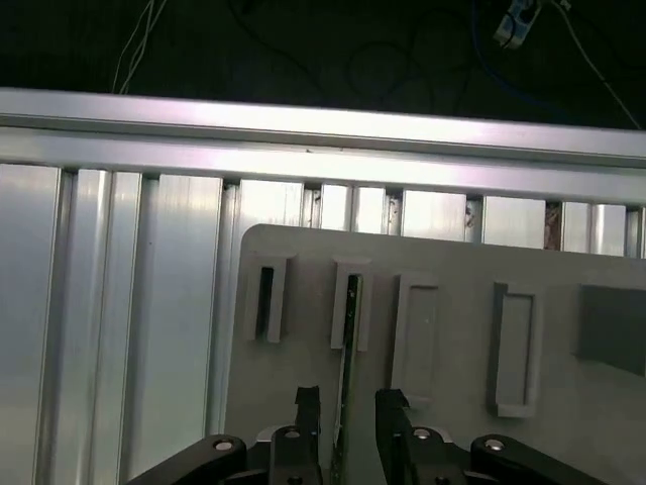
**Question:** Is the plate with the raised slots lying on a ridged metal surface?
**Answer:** Yes, it is lying on a ridged, silvery metal surface.

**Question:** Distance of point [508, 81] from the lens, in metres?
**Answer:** 1.040

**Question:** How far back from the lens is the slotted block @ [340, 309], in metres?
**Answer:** 0.181

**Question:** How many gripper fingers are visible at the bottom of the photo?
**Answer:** There are two gripper fingers visible.

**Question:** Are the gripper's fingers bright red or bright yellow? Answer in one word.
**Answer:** Black.

